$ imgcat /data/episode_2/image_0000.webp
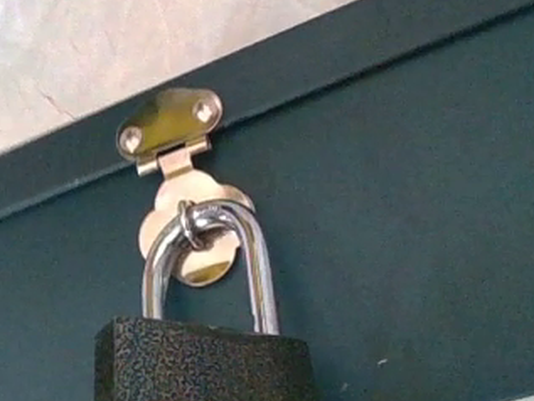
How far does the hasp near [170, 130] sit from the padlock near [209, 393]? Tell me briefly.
About 2.3 inches apart.
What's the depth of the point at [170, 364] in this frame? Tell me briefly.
About 3.2 inches from the camera.
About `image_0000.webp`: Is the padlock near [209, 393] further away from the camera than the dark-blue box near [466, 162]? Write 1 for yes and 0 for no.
0
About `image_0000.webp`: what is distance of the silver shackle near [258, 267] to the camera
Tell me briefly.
About 4.3 inches from the camera.
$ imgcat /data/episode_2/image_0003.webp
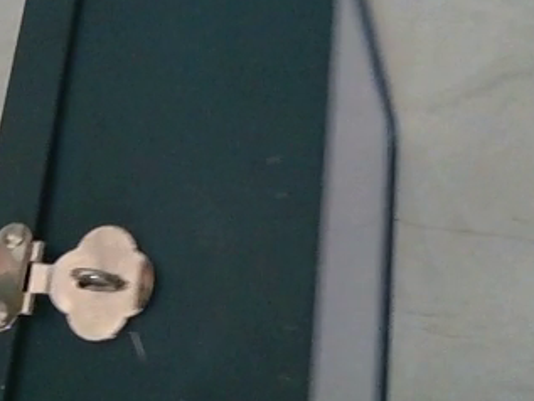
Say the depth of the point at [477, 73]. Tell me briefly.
Looks like 10.0 inches.
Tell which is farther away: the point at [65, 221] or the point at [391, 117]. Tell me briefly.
That would be the point at [391, 117].
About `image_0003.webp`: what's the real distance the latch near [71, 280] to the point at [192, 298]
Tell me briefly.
~1.0 inches
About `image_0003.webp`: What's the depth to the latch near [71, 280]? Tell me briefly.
I'd say 5.1 inches.
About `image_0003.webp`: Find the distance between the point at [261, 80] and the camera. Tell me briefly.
Roughly 5.3 inches from the viewpoint.
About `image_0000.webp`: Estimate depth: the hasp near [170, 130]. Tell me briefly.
5.0 inches.
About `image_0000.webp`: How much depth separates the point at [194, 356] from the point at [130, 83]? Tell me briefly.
Around 8.7 inches deeper.
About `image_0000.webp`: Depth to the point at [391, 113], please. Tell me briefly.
Its depth is about 4.7 inches.
